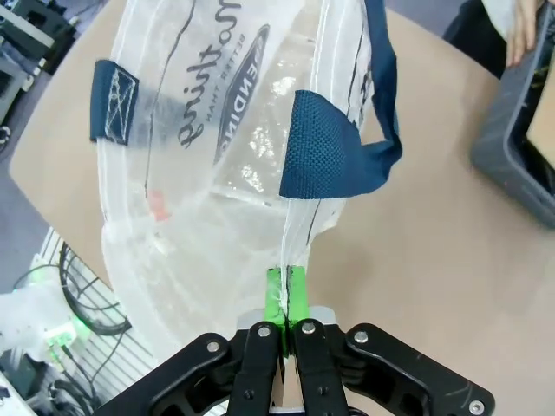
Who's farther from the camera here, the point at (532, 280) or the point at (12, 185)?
The point at (12, 185)
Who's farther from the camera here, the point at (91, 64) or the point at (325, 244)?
The point at (91, 64)
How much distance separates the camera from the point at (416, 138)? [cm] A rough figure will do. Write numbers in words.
Thirty-nine centimetres
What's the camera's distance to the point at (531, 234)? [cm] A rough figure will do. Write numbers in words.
Thirty-six centimetres
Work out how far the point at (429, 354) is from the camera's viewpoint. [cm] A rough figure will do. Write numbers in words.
Thirty-seven centimetres
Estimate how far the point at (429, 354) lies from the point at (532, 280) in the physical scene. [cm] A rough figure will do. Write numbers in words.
Twenty centimetres
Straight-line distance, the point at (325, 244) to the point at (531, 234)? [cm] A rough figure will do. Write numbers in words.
Thirty-two centimetres
